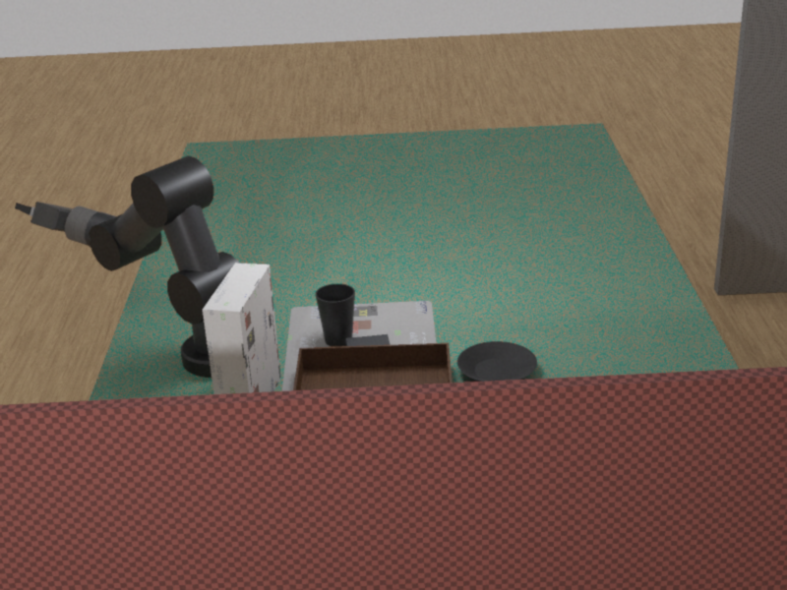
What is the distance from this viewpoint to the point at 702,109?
5.052 m

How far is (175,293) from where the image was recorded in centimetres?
203.3

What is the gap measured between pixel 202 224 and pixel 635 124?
327.9 centimetres

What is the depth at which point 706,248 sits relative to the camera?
383.5 centimetres

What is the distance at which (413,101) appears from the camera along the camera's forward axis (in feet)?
17.428

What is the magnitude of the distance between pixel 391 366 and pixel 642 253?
0.691 m

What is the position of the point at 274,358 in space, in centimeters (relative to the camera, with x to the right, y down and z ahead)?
(-20.9, 11.2, 201.7)

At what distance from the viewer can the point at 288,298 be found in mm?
2332

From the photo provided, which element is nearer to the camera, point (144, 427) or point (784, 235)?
point (144, 427)

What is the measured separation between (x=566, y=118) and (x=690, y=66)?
978 mm

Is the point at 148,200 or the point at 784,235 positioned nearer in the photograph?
the point at 148,200

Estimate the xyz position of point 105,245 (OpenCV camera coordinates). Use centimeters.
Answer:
(-56.8, -9.8, 226.0)

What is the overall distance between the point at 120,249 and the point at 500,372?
785 millimetres

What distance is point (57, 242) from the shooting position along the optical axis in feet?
13.427

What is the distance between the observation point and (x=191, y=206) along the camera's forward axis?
1.993 meters

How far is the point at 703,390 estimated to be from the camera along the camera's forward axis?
1.306 metres

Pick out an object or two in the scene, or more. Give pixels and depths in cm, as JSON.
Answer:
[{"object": "box", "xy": [243, 332], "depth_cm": 183.6}, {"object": "cup", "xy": [336, 313], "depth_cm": 210.6}]
